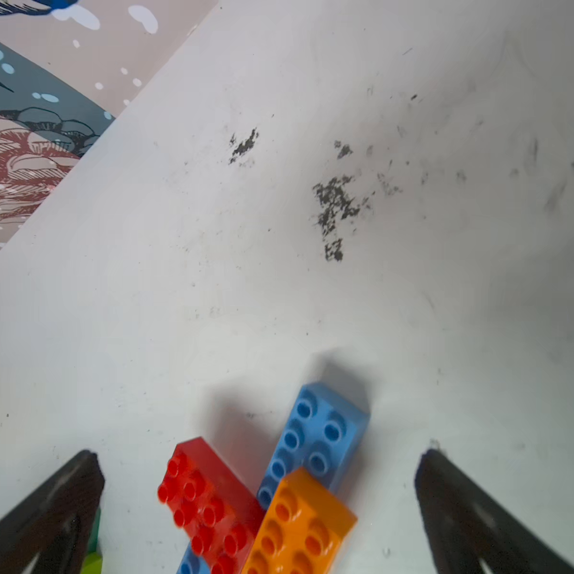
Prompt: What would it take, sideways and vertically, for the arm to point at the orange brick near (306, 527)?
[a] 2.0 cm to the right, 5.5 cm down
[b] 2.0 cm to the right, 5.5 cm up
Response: [a] 2.0 cm to the right, 5.5 cm down

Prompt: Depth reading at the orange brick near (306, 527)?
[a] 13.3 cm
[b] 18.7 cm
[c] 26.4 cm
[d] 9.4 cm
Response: [a] 13.3 cm

